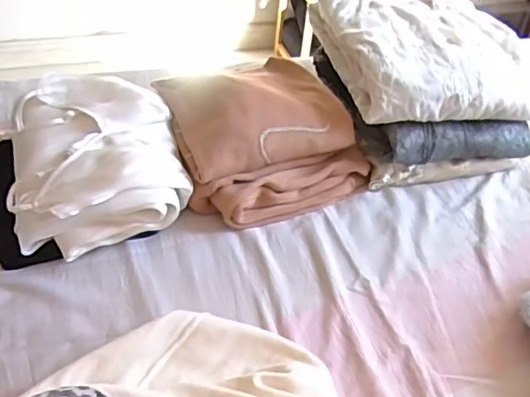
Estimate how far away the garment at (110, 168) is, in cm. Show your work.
Endpoints: (71, 75), (71, 261)
Real size: about 23.5 cm
Size in pixels = 261 - 75 = 186 px
Focal length: about 560 px
Distance = focal length * real size / size in pixels = 560 * 23.5 / 186 = 70.8 cm
